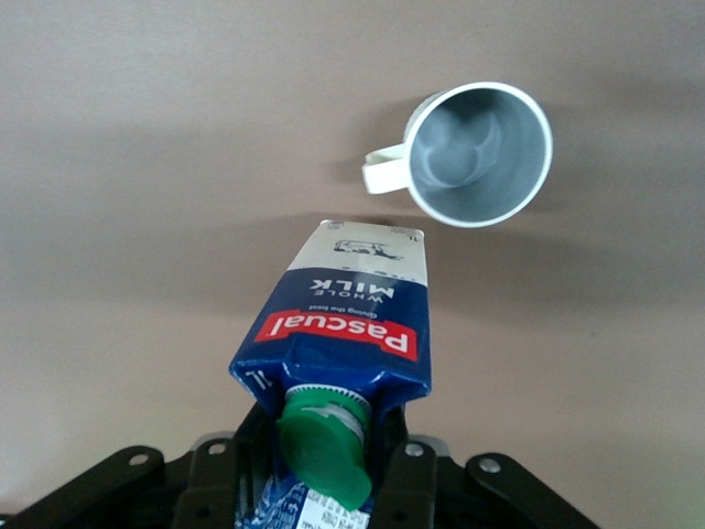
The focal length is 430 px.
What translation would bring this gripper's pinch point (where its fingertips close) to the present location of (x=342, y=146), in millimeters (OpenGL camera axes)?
(-1, 160, -173)

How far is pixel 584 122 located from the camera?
0.32m

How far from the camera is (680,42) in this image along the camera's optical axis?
0.30 meters

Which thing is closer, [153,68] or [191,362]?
[153,68]

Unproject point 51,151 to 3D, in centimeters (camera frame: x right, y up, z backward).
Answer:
(-25.6, 9.9, -35.5)

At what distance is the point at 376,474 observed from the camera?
0.13 meters

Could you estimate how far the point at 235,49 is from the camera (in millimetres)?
316

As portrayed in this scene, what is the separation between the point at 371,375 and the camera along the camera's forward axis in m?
0.13

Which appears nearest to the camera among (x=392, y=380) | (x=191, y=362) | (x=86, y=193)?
(x=392, y=380)

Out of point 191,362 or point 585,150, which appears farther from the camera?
point 191,362

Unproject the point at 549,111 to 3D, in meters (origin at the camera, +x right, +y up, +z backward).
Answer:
(0.145, 0.118, -0.318)

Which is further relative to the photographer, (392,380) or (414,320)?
(414,320)

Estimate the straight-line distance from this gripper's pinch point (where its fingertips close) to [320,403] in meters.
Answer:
0.04

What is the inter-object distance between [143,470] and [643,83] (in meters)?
0.38

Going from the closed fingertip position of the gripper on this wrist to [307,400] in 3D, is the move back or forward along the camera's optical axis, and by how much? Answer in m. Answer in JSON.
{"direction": "back", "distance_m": 0.033}

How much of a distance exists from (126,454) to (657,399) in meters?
0.47

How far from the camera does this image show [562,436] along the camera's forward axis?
1.421 feet

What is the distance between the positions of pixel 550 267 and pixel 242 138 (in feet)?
0.91

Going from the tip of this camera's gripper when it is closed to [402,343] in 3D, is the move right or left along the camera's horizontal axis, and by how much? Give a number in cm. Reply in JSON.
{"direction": "right", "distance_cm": 2.6}

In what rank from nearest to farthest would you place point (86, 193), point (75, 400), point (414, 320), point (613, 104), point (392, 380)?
point (392, 380) → point (414, 320) → point (613, 104) → point (86, 193) → point (75, 400)

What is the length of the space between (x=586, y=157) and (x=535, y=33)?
0.10 metres

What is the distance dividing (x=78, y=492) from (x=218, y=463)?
31mm

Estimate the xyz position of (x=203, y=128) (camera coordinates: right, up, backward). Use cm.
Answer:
(-12.2, 11.3, -34.0)

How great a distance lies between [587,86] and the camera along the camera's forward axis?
310mm

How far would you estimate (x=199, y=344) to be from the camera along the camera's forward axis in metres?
0.42

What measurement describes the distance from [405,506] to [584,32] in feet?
1.10

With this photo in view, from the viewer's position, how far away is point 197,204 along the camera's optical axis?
1.195 ft
